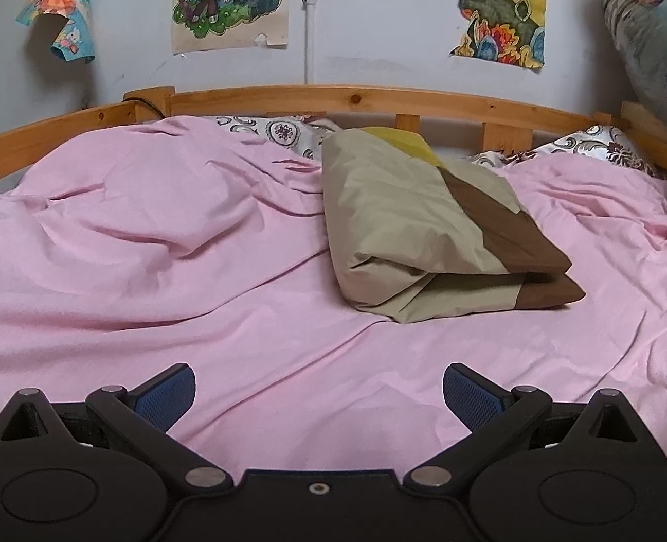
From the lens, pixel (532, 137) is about 73.9 cm away.
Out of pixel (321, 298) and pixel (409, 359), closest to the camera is pixel (409, 359).
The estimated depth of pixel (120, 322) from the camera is 25.9 cm.
